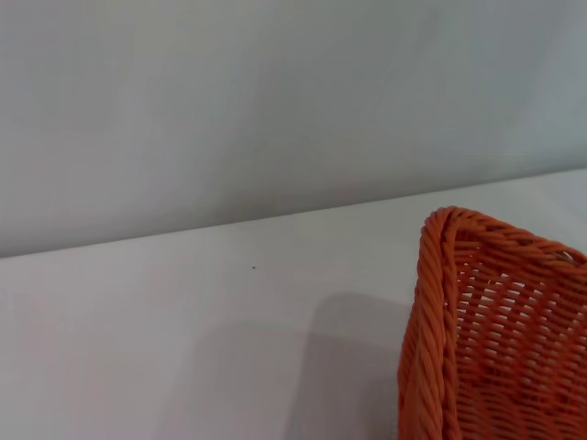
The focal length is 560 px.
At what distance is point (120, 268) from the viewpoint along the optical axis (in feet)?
1.285

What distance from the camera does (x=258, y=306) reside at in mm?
385

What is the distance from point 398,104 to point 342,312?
171mm

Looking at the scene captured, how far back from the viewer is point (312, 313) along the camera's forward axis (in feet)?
1.271

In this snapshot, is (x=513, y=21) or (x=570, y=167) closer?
(x=513, y=21)

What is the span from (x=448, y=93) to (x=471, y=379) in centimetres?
22.8

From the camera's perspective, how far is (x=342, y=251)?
17.32 inches

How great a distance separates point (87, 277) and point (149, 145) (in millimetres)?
99

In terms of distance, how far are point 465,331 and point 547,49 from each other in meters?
0.255

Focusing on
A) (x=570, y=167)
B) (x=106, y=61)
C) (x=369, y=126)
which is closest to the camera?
(x=106, y=61)

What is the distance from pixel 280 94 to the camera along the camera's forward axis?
39.1cm

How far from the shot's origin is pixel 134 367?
33.5cm

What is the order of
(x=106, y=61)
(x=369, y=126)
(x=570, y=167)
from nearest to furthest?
1. (x=106, y=61)
2. (x=369, y=126)
3. (x=570, y=167)

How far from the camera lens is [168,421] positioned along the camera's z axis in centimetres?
31.3

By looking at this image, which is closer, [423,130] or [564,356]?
[564,356]

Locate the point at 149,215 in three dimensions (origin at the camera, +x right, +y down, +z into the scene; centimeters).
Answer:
(-10.6, -0.5, 43.1)

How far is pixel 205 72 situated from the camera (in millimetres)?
354

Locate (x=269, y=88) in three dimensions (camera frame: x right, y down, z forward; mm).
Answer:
(-12, -92, 383)

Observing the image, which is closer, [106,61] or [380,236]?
[106,61]

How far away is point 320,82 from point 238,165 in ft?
0.291

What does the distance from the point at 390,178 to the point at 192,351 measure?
0.257 m

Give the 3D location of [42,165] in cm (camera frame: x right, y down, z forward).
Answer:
(-15.7, -3.7, 36.1)

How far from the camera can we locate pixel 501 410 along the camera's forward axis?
0.333 metres
